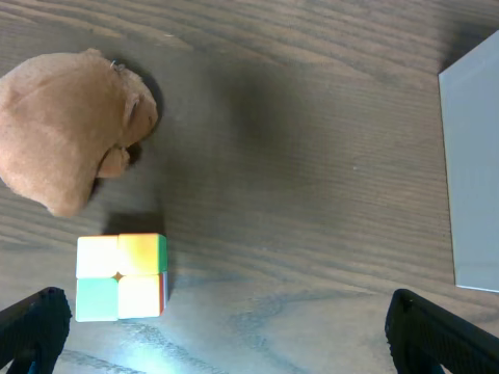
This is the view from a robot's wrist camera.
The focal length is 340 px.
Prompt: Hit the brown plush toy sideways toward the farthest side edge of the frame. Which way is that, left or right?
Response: right

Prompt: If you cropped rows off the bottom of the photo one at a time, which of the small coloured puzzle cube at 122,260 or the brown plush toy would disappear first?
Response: the small coloured puzzle cube

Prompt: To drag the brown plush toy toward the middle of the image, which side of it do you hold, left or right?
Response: right

